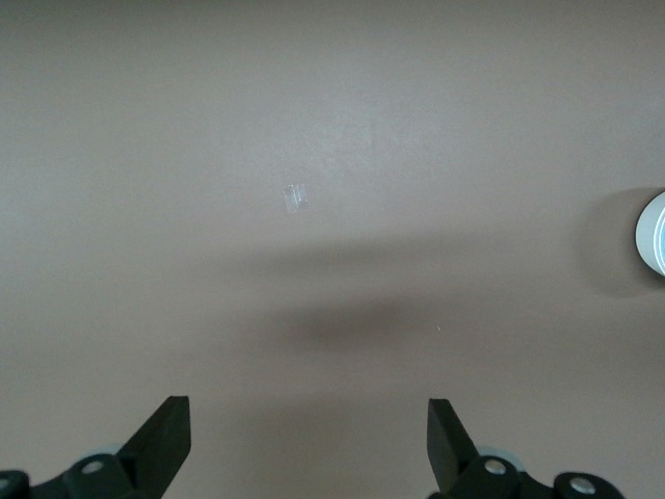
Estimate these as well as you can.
What is the distance between the camera and the white bowl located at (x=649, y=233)?
A) 18 cm B) 43 cm C) 28 cm
B
Using the camera on the wrist, should the hand be nudged up or down to point right at the white bowl?
A) down B) up
B
From the wrist camera, does the white bowl show up left or right of the gripper?
A) left B) right
B
